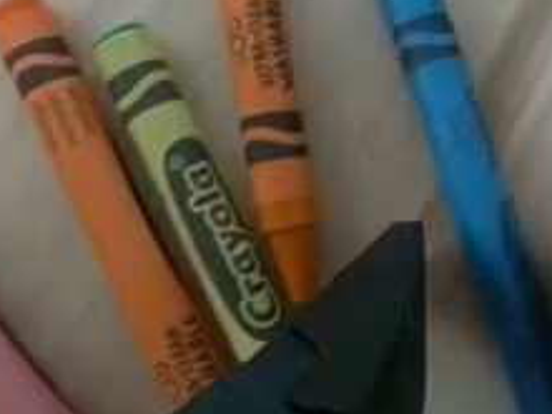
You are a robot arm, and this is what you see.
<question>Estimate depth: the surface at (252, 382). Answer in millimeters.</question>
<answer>67 millimeters</answer>
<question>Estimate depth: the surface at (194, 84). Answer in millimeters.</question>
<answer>118 millimeters</answer>
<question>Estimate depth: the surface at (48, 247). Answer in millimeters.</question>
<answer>123 millimeters</answer>
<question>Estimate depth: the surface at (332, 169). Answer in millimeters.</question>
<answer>114 millimeters</answer>
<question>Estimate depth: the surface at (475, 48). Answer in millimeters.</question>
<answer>109 millimeters</answer>
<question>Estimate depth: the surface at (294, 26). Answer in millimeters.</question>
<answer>115 millimeters</answer>
